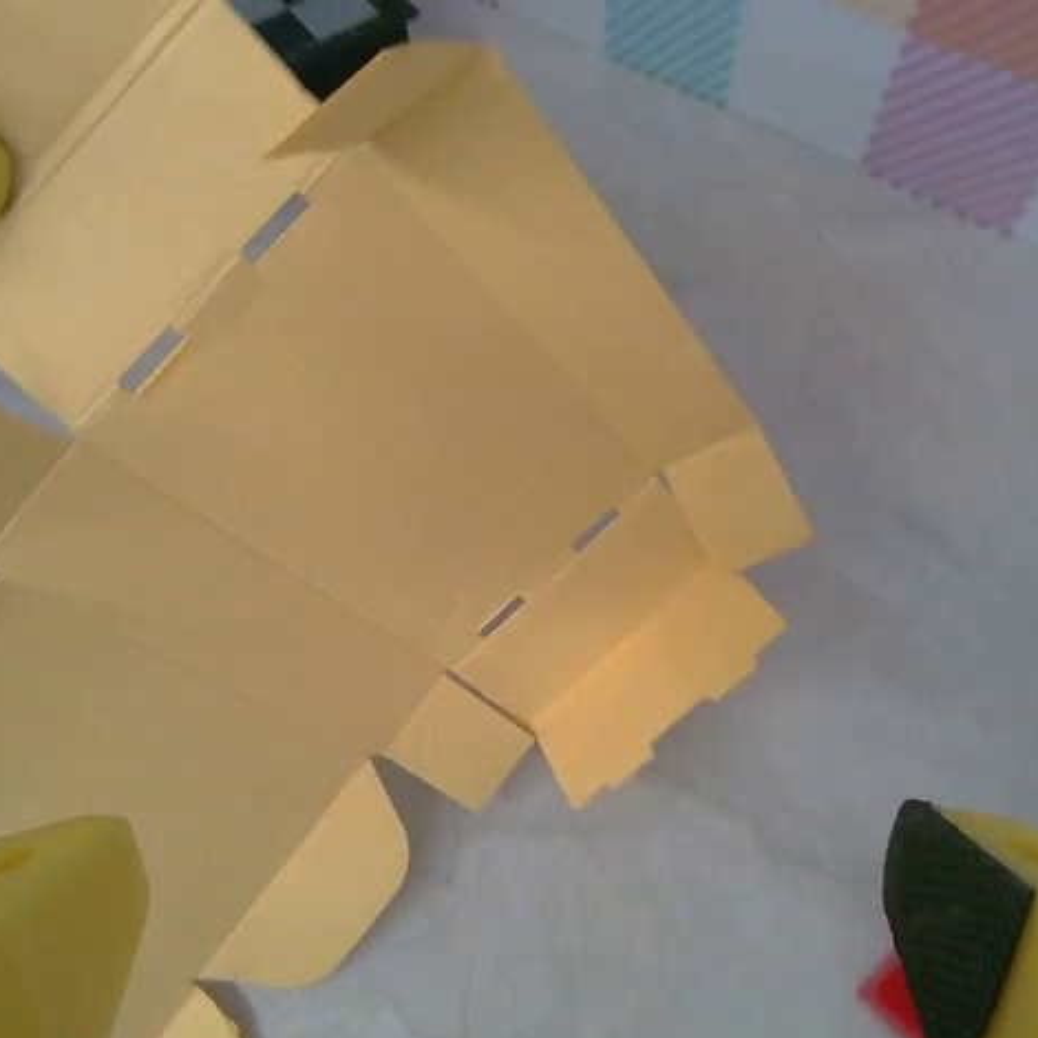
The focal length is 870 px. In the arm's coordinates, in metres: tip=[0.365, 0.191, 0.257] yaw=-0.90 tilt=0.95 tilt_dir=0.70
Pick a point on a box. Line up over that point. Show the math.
Box: at (411, 486)
Spot straight below the gripper: (548, 957)
Error right in the image ≈ -0.034 m
Error up in the image ≈ 0.118 m
Image right, in the arm's axes = (cos(yaw), sin(yaw)) = (cos(-0.90), sin(-0.90)) = (0.622, -0.783)
Image up, in the arm's axes = (-sin(yaw), cos(yaw)) = (0.783, 0.622)
Move = error right · image right + error up · image up = -0.034 · (0.622, -0.783) + 0.118 · (0.783, 0.622) = (0.071, 0.100) m
Target = tip + move = (0.365, 0.191) + (0.071, 0.100) = (0.436, 0.291) m
Length of the move = √(0.071² + 0.100²) = 0.123 m
Already lined up (within 0.02 m)? 0.123 ≥ 0.02, so no
